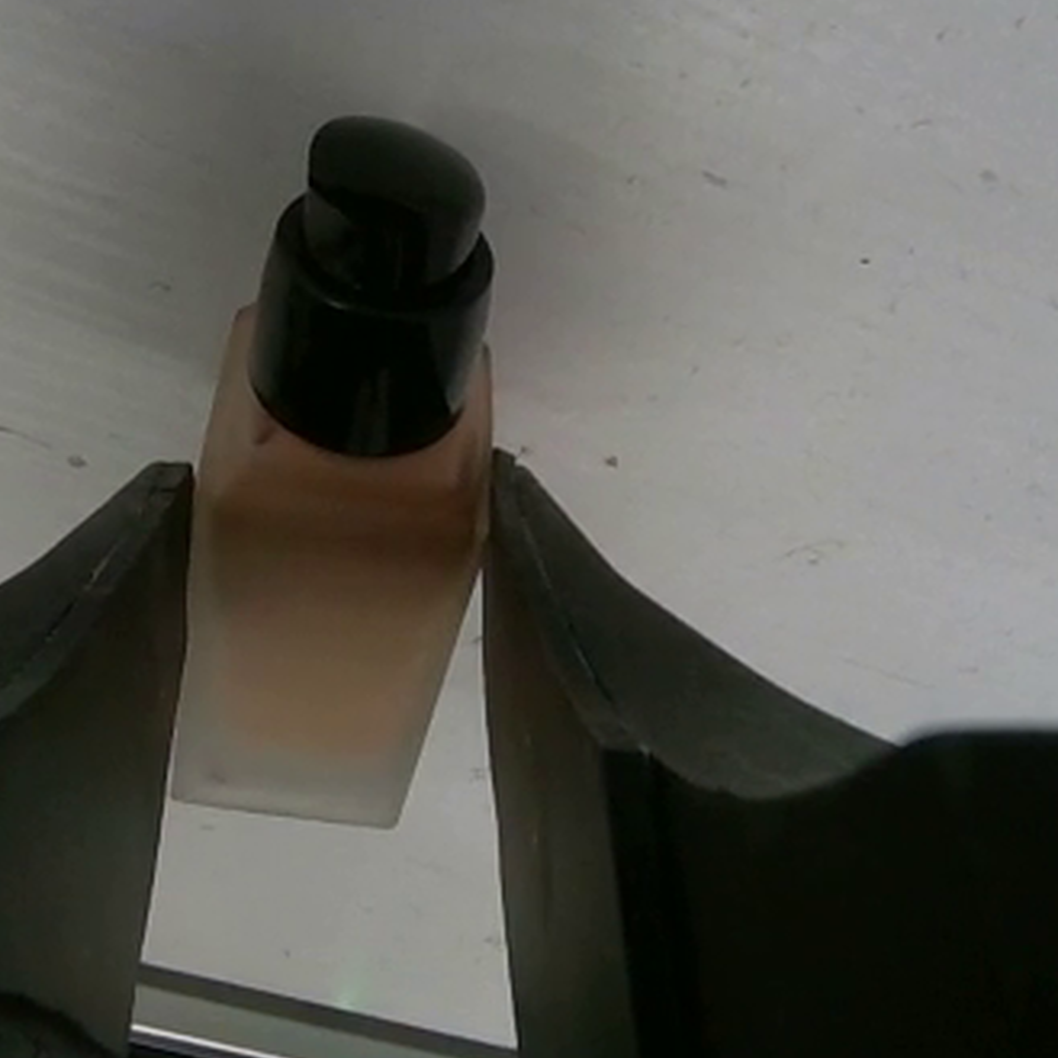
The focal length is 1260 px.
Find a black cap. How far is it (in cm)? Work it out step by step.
Location: (374, 297)
Edge pixels: (337, 452), (417, 130)
Apparent span = √((417 − 337)² + (452 − 130)²) = 332 px
Actual span ≈ 3.3 cm
Distance from the camera = focal length × actual span / apparent span = 1260 × 3.3 / 332 = 12.5 cm
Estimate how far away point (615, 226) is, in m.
0.142
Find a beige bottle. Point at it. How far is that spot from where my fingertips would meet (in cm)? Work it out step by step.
Where the fingertips would meet: pixel (339, 487), depth ≈ 14.9 cm
Beige bottle: pixel (345, 458), depth ≈ 12.9 cm
Ahead = object depth − fingertip depth = 12.9 − 14.9 = -2.0 cm
Right of the fingertips ≈ 0.1 cm
Down from the fingertips ≈ -0.5 cm
Straight-line distance = √(ahead² + right² + down²) = √((-2.0)² + 0.1² + (-0.5)²) = 2.1 cm
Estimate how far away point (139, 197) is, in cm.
14.3
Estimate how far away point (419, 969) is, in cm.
27.6
